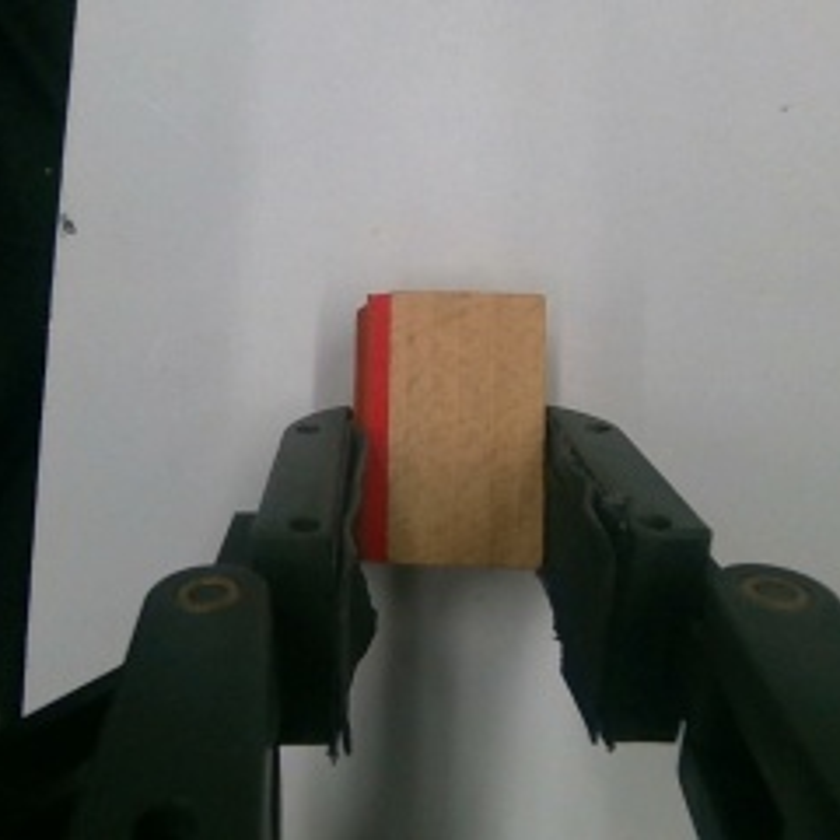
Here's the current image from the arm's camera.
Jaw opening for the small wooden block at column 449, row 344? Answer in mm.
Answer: 20mm
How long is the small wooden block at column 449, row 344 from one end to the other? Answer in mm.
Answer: 30mm
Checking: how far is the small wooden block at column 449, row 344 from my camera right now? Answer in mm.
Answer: 83mm
